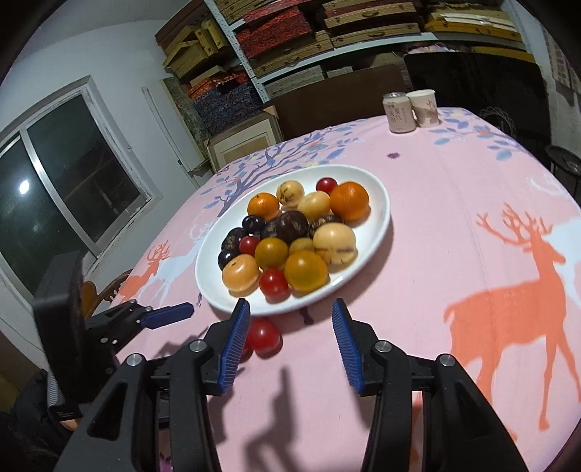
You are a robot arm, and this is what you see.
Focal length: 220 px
Told to pick the object farther left in the photo, which should the robot choose: the paper cup or the small tan round fruit at column 333, row 240?
The small tan round fruit.

Which direction, left or right, is a sideways-moving arm going if it passes over the paper cup before the tomato at column 249, row 243?
Left.

After a quarter turn clockwise of the image, which of the tomato at column 249, row 243 or the paper cup lies closer to the left edge?
The tomato.

